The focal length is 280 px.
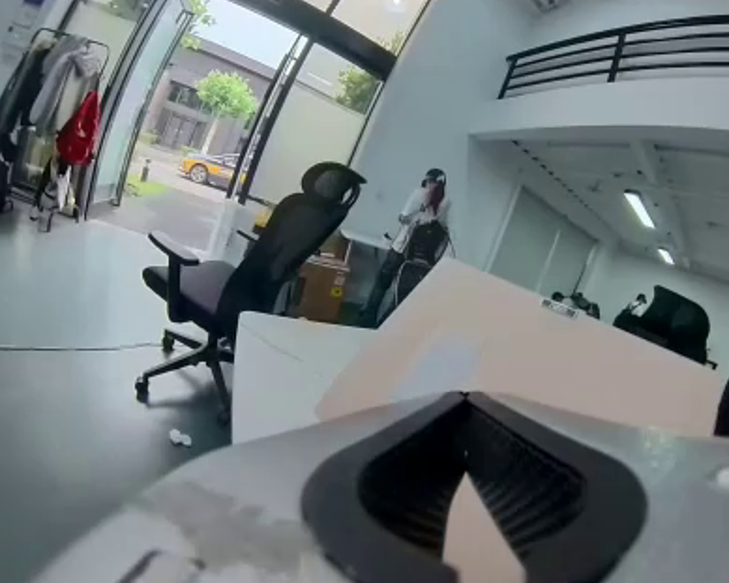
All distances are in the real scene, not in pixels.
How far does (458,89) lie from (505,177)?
1.33 metres

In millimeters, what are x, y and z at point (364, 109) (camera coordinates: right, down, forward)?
(-104, -1962, 2772)

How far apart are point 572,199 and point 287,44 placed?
4652 millimetres

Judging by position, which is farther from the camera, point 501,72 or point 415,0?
point 501,72

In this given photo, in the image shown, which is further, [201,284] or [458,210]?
[458,210]

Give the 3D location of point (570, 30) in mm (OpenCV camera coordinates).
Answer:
(2087, -2958, 1773)

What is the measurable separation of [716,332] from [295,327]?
603.7cm

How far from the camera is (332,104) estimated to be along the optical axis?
8.840 ft

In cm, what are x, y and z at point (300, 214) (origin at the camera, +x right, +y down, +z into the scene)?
(-22.1, -25.2, 95.9)

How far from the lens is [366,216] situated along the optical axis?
2.97 m

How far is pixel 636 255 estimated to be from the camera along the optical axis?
364.9cm

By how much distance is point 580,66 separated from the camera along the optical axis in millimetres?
1681

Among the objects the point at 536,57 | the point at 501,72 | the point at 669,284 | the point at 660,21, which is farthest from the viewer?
the point at 669,284

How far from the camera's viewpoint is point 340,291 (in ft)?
7.87

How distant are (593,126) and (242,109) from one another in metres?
3.34

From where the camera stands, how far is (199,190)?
2.88m

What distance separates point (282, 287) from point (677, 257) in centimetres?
577.3

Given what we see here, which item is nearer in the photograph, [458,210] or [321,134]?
[321,134]

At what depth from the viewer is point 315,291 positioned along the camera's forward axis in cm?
235.3

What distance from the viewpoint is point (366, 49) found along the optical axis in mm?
2430

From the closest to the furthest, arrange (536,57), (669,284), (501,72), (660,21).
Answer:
(660,21), (536,57), (501,72), (669,284)

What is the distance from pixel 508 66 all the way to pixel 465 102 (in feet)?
2.91

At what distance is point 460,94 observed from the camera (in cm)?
265.5
